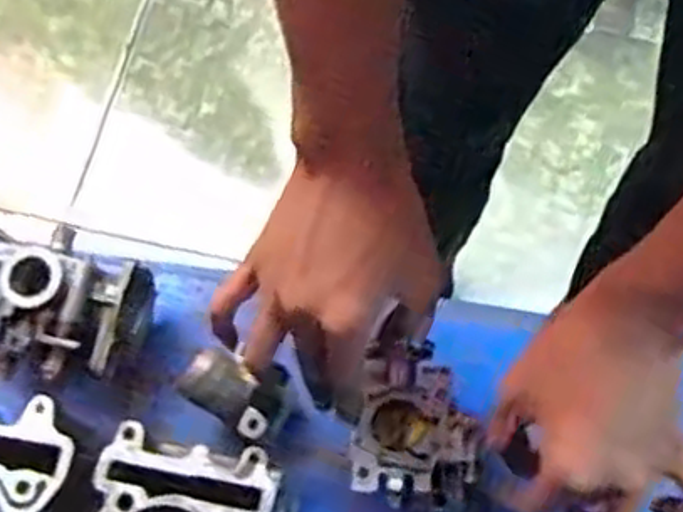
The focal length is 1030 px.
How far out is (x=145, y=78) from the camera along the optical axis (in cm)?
131.0

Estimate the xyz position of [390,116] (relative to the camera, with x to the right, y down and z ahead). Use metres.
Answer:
(0.024, -0.066, 0.502)

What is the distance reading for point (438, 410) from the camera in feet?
1.953

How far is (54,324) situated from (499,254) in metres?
0.688

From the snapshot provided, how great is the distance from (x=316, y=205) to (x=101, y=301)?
168 mm

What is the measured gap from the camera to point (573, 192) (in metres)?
1.211

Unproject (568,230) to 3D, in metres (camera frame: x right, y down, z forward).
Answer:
(0.264, -0.028, 1.200)

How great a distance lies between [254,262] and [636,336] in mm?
196

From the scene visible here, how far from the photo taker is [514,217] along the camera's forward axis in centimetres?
120.6

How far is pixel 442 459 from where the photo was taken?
22.83 inches

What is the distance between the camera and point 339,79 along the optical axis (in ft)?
1.581

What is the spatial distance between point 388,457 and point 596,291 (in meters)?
0.169

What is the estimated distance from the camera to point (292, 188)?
1.748 feet

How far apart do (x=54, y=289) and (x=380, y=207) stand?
0.693ft

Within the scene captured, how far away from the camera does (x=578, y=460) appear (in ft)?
1.578

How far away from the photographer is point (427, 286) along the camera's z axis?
0.546 metres

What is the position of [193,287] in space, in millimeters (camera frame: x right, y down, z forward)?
(-96, 22, 680)

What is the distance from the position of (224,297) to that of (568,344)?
18.1cm
